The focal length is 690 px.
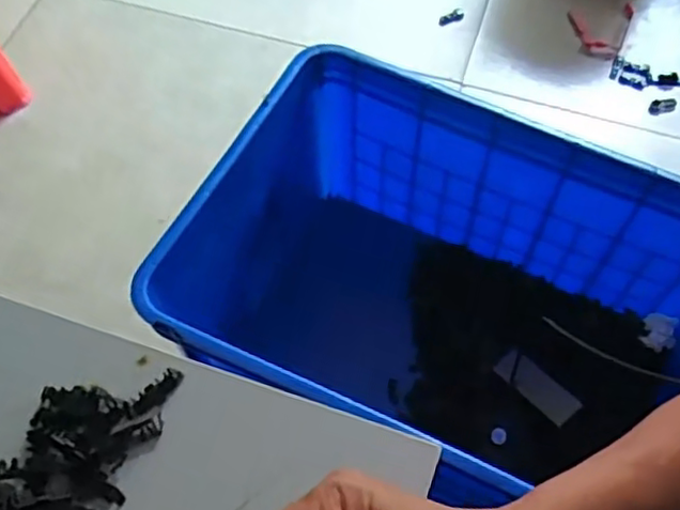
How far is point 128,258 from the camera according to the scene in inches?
44.97

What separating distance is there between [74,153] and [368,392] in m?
0.626

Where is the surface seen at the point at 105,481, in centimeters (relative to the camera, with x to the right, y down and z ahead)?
(-12.1, 11.8, 36.5)

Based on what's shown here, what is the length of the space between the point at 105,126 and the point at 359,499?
105.9 cm

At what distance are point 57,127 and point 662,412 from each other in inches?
43.39

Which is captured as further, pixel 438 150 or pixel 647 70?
pixel 647 70

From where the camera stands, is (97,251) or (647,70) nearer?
(97,251)

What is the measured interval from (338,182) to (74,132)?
457 mm

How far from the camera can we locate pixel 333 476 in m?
0.288

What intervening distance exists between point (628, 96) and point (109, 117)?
913 millimetres

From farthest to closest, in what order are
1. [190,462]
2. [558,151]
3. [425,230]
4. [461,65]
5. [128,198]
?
[461,65]
[128,198]
[425,230]
[558,151]
[190,462]

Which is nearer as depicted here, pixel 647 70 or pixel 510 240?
pixel 510 240

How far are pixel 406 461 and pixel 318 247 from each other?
0.629 metres

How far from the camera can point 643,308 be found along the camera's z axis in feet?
3.097

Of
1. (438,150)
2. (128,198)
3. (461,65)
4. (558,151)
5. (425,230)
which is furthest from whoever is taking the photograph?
(461,65)

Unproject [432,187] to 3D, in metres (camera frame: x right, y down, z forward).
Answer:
(0.131, -0.094, 0.973)

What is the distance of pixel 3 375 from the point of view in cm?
39.7

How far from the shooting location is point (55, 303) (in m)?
1.117

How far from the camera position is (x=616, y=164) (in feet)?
2.556

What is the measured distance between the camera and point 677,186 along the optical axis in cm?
74.9

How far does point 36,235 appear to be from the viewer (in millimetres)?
1133

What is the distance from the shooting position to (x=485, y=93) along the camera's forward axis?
4.180 ft

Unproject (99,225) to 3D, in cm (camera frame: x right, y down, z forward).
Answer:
(-37.8, -4.5, 114.4)
